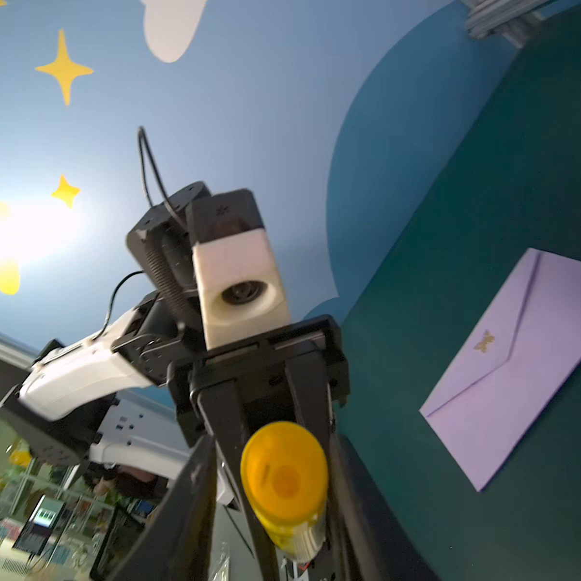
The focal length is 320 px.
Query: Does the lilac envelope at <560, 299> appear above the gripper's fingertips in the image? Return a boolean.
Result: True
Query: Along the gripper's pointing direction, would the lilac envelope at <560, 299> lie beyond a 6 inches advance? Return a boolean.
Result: True
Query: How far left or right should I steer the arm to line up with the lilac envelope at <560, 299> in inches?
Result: 11.0 inches right
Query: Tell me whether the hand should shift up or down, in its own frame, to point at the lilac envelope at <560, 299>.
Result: Down
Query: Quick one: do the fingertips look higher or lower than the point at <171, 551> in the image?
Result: Higher
